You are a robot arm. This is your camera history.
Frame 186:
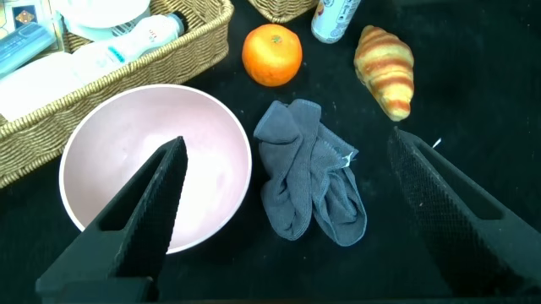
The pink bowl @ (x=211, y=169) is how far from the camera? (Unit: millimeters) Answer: About 285 mm.
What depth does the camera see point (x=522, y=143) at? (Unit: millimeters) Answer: About 384 mm.
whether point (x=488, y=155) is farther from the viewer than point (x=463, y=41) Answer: No.
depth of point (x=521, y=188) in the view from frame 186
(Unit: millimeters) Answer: About 353 mm.
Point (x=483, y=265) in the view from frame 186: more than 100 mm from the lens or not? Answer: No.
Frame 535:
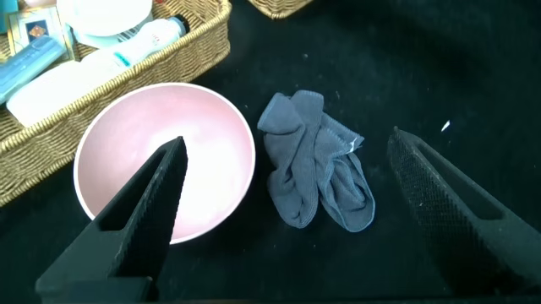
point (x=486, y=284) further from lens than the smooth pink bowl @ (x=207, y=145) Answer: No.
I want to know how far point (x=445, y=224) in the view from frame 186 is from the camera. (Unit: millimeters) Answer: About 84 mm.
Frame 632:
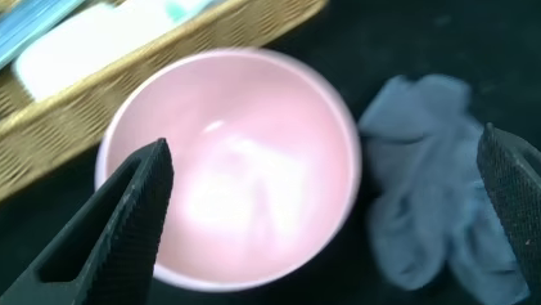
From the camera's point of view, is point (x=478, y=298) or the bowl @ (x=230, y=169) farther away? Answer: The bowl @ (x=230, y=169).
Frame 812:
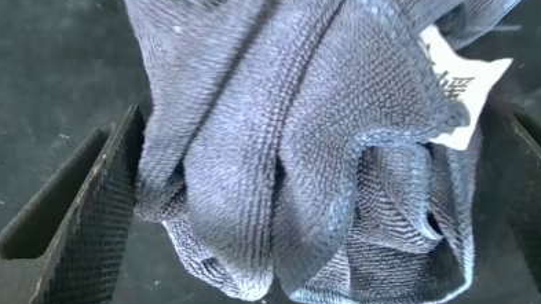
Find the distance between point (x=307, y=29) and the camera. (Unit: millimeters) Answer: About 86 mm.
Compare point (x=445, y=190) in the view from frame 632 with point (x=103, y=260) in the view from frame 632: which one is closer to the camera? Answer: Point (x=103, y=260) in the view from frame 632.
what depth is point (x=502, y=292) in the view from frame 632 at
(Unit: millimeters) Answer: About 255 mm.
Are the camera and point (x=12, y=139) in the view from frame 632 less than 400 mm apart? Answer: Yes.
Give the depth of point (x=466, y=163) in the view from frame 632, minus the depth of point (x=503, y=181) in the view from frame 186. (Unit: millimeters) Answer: -98 mm.
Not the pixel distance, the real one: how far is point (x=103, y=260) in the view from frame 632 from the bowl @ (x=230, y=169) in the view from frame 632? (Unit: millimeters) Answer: About 221 mm.
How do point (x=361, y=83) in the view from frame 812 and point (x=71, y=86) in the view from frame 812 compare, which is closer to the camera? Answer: Point (x=361, y=83) in the view from frame 812.
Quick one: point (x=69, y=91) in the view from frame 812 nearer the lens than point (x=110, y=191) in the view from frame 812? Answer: No.
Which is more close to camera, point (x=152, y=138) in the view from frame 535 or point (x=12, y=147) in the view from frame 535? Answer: Point (x=12, y=147) in the view from frame 535.
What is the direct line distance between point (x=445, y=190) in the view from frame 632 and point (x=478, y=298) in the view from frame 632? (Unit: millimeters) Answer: About 74 mm.
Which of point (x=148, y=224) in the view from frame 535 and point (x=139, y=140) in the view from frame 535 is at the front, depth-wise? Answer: Point (x=148, y=224) in the view from frame 535.
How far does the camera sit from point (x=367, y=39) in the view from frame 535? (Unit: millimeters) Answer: About 400 mm.
